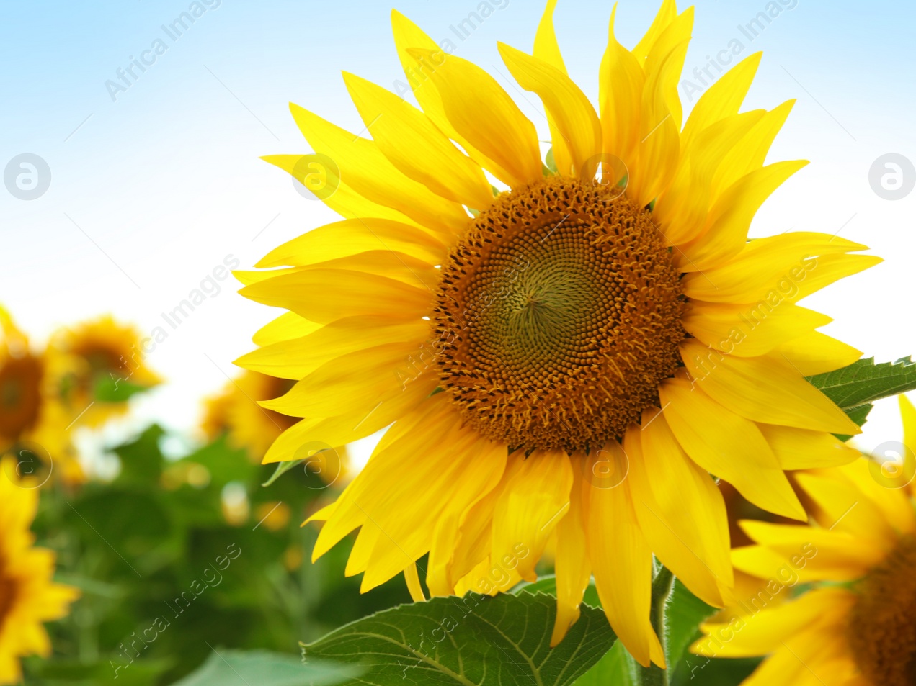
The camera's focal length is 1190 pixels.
| the sunflower petal seen at <728, 448> longest dimension | 65 millimeters. |
| physical length of the yellow petal seen at <623, 566> | 73 millimeters. |
| the sunflower seen at <552, 322> - width | 217 millimeters. |
| the yellow petal seen at <623, 566> width, estimated | 19 millimeters. |
| width of the sunflower petal seen at <728, 448> | 22 millimeters. |
